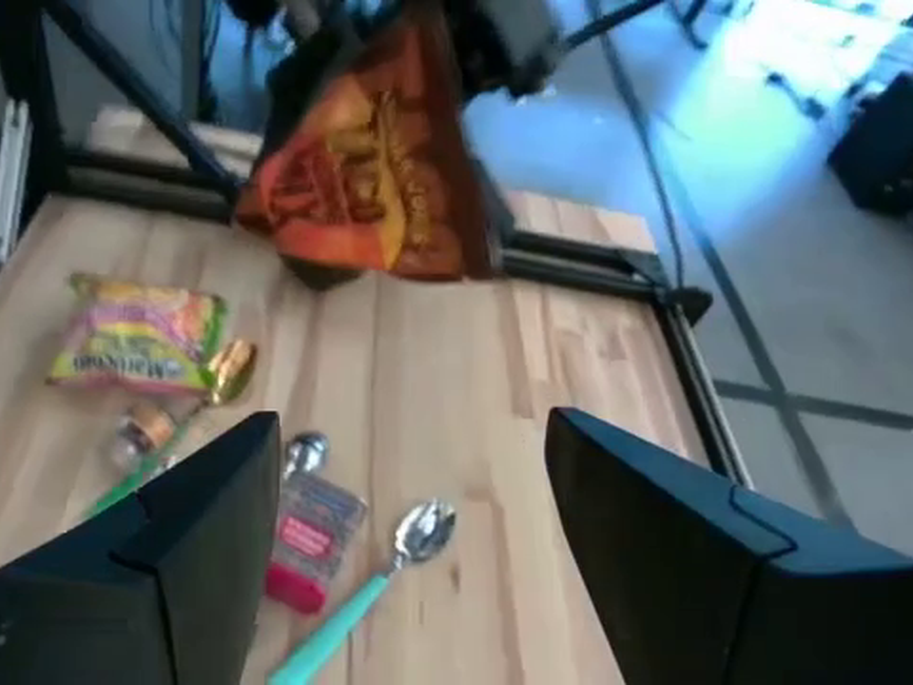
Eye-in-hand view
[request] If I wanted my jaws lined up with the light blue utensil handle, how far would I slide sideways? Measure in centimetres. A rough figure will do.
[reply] 5 cm to the left.
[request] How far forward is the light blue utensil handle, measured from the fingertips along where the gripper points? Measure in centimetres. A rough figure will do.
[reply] About 23 cm.
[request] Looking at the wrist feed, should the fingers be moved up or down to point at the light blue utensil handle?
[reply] Down.
